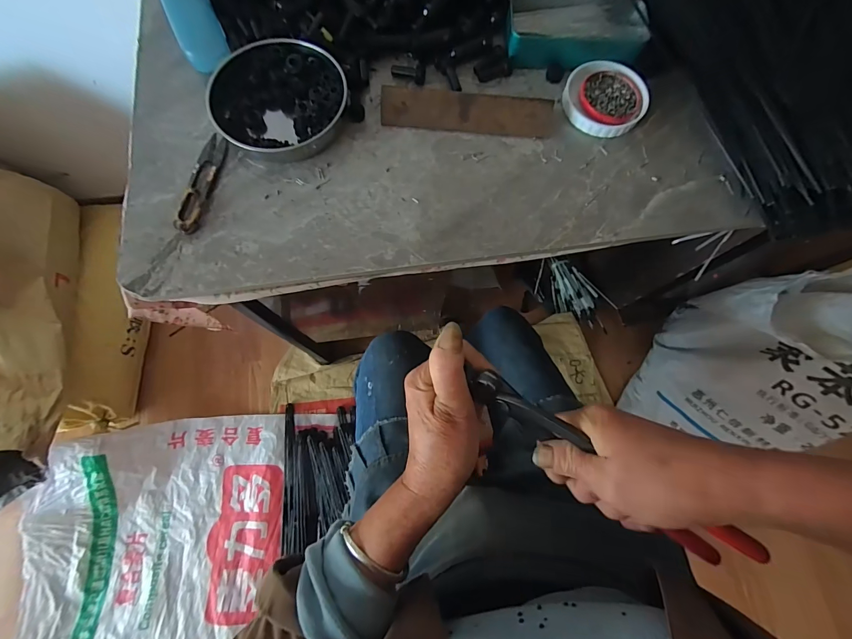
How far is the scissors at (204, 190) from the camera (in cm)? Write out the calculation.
Edges: (221, 136), (183, 233)
Real size across the view ≈ 10.5 cm
Size in pixels = √((221 − 183)² + (233 − 136)²) = 104 px
Focal length ≈ 370 px
Distance = focal length × real size / size in pixels = 370 × 10.5 / 104 = 37.4 cm
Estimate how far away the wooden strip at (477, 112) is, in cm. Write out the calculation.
Edges: (379, 105), (553, 119)
Real size across the view ≈ 18.5 cm
Size in pixels = √((553 − 379)² + (119 − 105)²) = 175 px
Distance = focal length × real size / size in pixels = 370 × 18.5 / 175 = 39.1 cm
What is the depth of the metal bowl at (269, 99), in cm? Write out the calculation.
Edges: (206, 99), (348, 99)
Real size across the view ≈ 15.1 cm
Size in pixels = 348 − 206 = 142 px
Distance = focal length × real size / size in pixels = 370 × 15.1 / 142 = 39.3 cm
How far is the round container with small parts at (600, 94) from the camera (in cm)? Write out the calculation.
Edges: (561, 99), (649, 99)
Real size across the view ≈ 9.7 cm
Size in pixels = 649 − 561 = 88 px
Distance = focal length × real size / size in pixels = 370 × 9.7 / 88 = 40.8 cm
